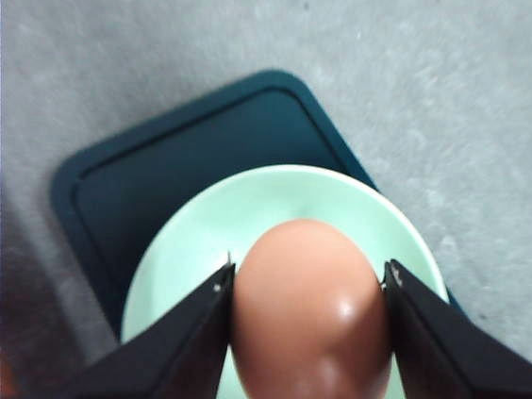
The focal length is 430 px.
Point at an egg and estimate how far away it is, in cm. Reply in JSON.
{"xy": [311, 337], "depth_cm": 9.9}
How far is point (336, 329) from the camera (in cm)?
9.9
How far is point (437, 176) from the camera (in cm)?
28.6
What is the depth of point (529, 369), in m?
0.075
